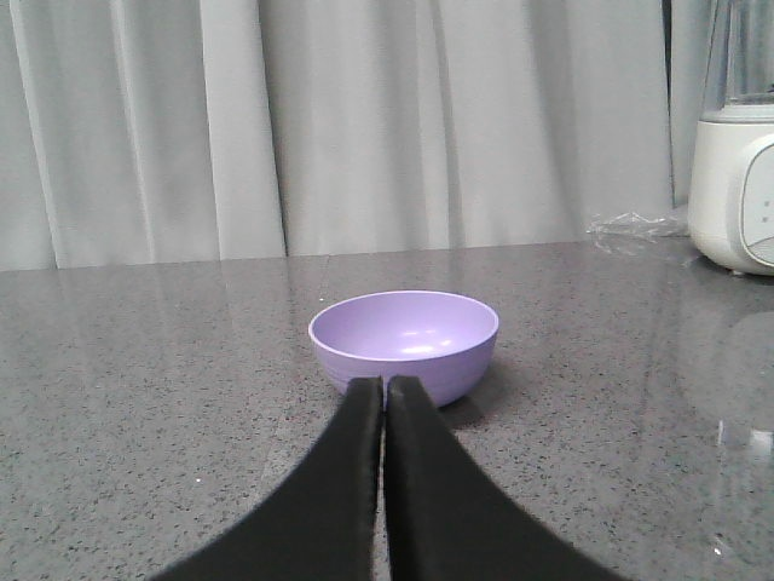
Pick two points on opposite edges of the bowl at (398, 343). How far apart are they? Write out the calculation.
True span ≈ 12.6 cm
Edge pixels: (309, 331), (491, 356)
Span in the image = √((491 - 309)² + (356 - 331)²) = 184 px
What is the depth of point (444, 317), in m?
0.47
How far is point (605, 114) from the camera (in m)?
0.84
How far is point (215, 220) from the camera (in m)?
0.86
